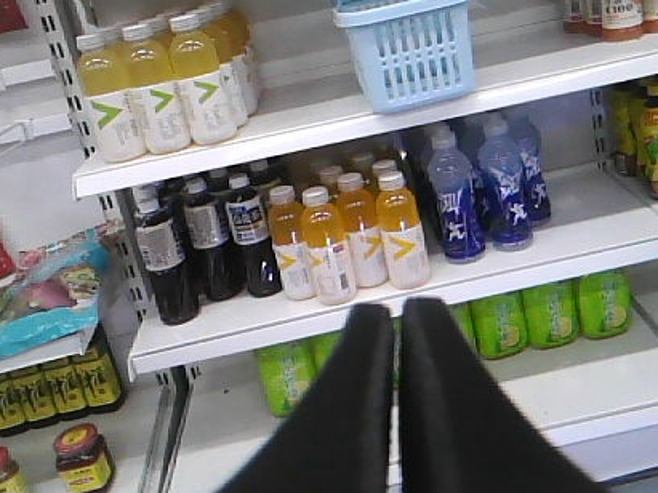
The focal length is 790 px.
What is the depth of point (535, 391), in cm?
137.0
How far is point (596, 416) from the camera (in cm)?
128.1
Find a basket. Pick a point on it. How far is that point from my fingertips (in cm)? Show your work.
Where the fingertips would meet: at (393, 353), depth ≈ 12.0 cm
Basket: at (402, 13), depth ≈ 105.5 cm
Forward = object depth - fingertip depth = 105.5 - 12.0 = 93.5 cm
Right of the fingertips ≈ 1.4 cm
Down from the fingertips ≈ -22.0 cm
Total distance = √(forward² + right² + down²) = √(93.5² + 1.4² + (-22.0)²) = 96.1 cm
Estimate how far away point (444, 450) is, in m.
0.078
